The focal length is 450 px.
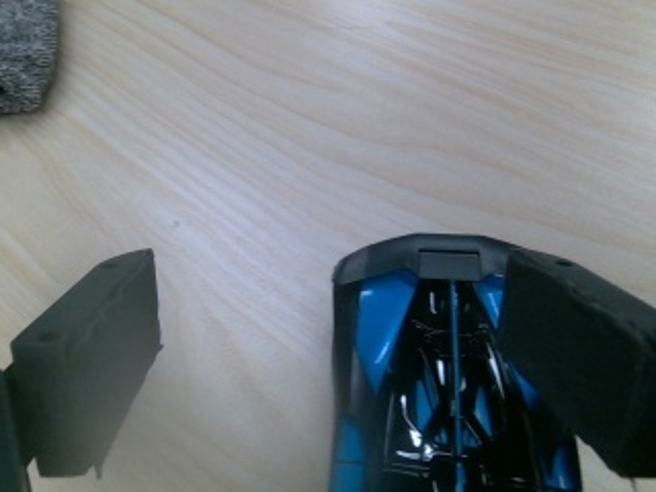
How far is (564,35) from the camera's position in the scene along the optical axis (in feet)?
0.688

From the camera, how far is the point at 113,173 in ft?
0.646

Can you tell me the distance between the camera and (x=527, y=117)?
19.2 cm

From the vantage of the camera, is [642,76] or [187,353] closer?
[187,353]

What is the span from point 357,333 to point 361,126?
0.340 feet

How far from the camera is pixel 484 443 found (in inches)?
4.55

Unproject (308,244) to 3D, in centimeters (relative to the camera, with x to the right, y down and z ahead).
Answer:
(-0.8, 0.0, 17.4)

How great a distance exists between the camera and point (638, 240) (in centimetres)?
16.6

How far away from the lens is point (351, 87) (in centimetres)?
20.7

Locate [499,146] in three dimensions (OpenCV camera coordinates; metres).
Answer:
(0.069, -0.040, 0.187)

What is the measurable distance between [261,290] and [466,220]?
0.269ft

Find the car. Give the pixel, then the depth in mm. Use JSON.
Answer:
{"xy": [429, 408], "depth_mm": 119}

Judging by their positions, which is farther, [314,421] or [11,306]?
[11,306]

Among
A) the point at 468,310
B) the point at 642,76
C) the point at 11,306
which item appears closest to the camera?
the point at 468,310

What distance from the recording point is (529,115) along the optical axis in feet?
0.631

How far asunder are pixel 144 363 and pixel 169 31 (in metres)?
0.212

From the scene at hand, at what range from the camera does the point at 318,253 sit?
17.2 centimetres

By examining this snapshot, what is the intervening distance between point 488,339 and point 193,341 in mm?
102
